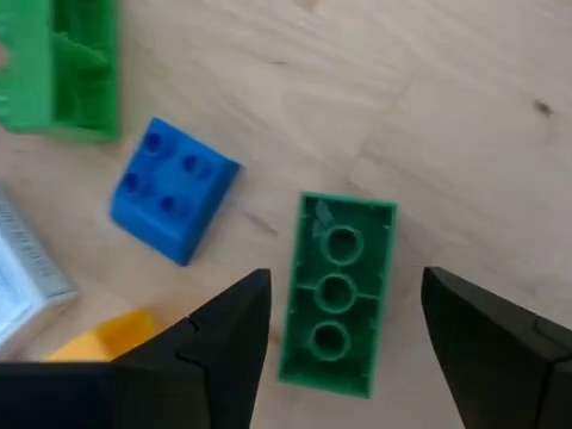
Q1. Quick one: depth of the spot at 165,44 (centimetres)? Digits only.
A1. 15.9

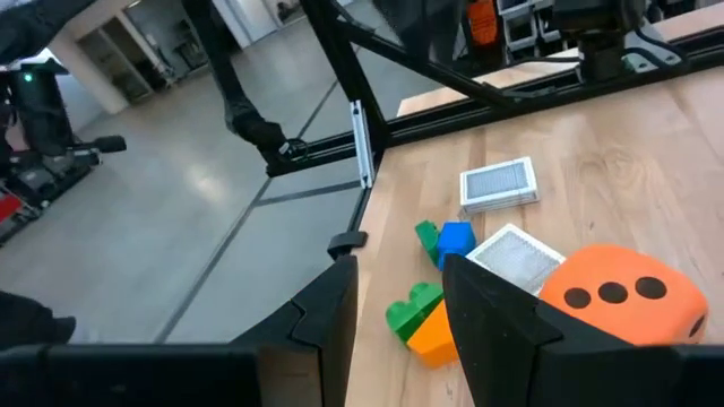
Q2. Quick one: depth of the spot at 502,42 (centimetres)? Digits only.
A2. 202.4

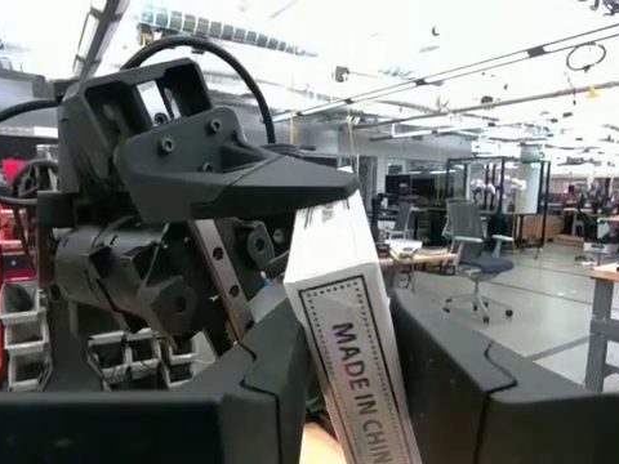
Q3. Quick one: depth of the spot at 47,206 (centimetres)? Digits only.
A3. 25.5

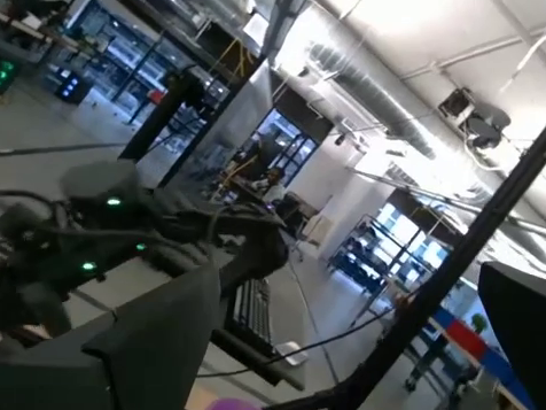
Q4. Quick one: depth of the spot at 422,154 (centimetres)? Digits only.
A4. 468.4

